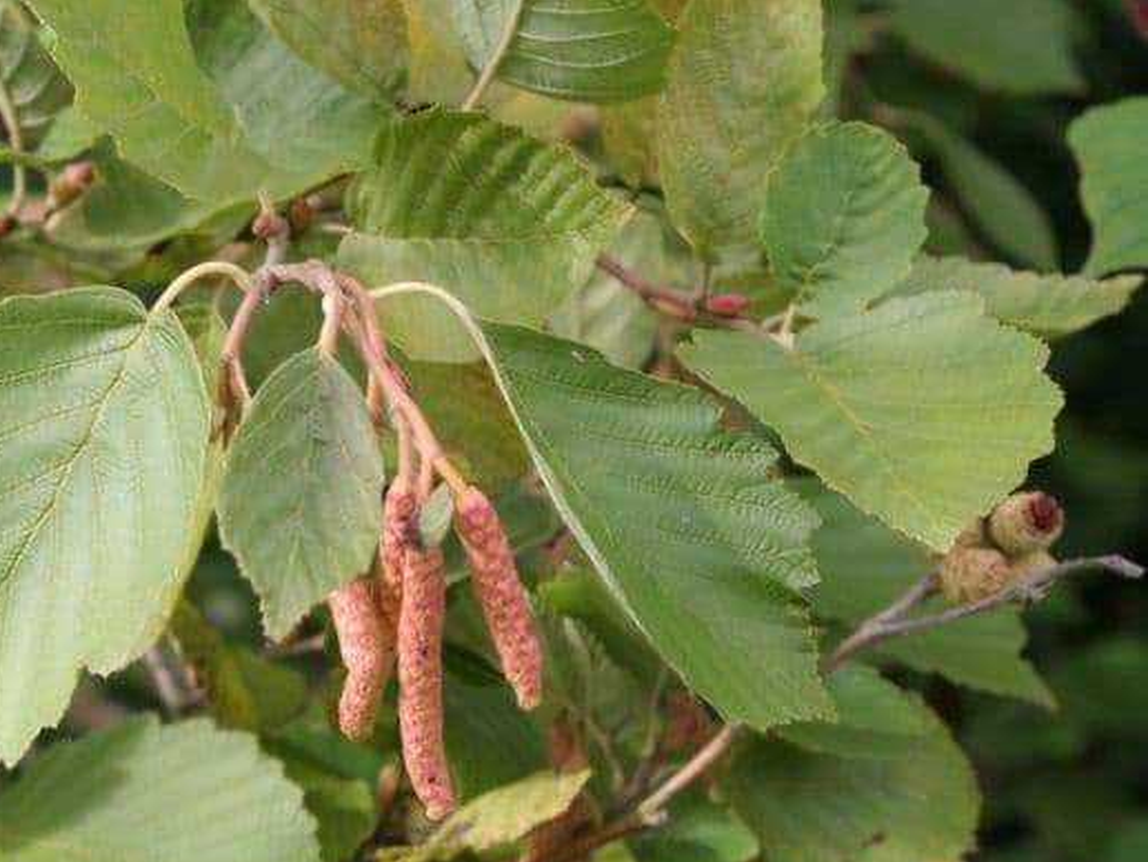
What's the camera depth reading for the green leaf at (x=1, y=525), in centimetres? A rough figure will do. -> 41
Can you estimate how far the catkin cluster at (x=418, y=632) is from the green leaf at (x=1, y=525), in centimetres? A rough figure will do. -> 6
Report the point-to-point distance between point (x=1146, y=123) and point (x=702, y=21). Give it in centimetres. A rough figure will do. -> 10
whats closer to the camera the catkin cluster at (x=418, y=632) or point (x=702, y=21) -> catkin cluster at (x=418, y=632)
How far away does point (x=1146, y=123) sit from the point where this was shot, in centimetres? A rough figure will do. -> 51
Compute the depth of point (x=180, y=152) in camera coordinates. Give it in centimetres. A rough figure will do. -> 43
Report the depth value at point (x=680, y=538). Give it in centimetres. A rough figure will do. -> 41
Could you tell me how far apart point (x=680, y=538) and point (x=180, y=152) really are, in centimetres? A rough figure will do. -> 9
